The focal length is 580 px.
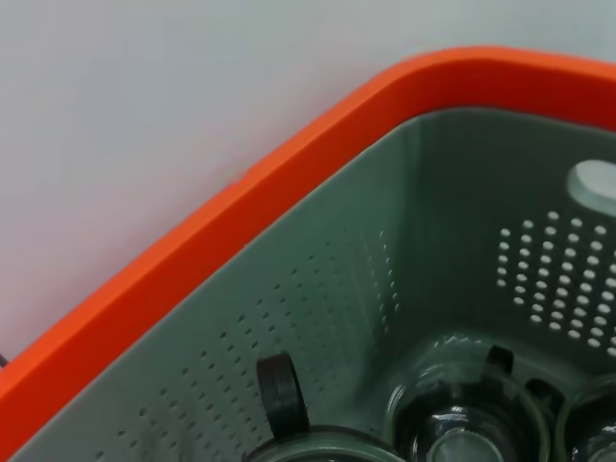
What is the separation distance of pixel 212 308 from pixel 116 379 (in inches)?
1.62

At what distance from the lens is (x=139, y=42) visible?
0.17m

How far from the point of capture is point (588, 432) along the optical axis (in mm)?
290

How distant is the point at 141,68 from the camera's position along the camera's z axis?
178mm

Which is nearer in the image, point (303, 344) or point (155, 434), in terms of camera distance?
point (155, 434)

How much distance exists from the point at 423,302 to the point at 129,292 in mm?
183

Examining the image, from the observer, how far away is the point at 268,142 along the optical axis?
0.23m

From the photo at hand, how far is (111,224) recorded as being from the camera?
19.6cm

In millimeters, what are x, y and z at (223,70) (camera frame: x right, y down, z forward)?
(-26, -56, 200)

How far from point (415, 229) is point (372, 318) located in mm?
53

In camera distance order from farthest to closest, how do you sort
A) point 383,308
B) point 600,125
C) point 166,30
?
point 383,308 > point 600,125 > point 166,30

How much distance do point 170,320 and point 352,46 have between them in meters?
0.13

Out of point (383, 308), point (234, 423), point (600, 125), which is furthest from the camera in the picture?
point (383, 308)

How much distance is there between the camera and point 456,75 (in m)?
0.23

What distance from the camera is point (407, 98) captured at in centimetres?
23.8

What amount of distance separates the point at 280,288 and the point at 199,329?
0.04 metres

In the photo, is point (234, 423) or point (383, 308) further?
point (383, 308)

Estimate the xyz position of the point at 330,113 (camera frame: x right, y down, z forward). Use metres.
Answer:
(0.011, -0.047, 0.225)

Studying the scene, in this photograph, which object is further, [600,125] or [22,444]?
[600,125]

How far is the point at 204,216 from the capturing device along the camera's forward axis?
0.20 m

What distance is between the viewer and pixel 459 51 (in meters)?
0.23

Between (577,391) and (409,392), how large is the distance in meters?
0.08

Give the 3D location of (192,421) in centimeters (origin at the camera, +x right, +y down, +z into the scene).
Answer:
(-4.5, 7.6, 24.1)
